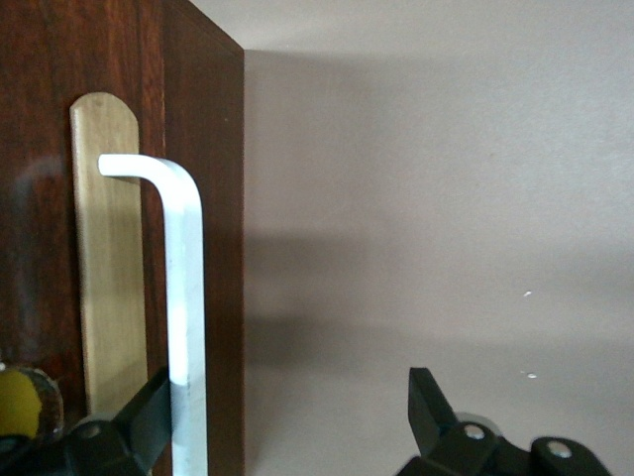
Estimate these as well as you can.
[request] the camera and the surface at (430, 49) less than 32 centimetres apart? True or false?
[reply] True.
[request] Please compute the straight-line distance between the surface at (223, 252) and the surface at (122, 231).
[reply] The segment joining the surface at (223, 252) and the surface at (122, 231) has a length of 10.8 centimetres.
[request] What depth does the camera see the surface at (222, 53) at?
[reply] The range from the camera to the surface at (222, 53) is 24.0 centimetres.
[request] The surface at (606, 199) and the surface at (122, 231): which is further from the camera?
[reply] Of the two, the surface at (606, 199) and the surface at (122, 231), the farther is the surface at (606, 199).
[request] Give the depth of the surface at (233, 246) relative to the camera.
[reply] Seen from the camera, the surface at (233, 246) lies at a depth of 27.1 centimetres.
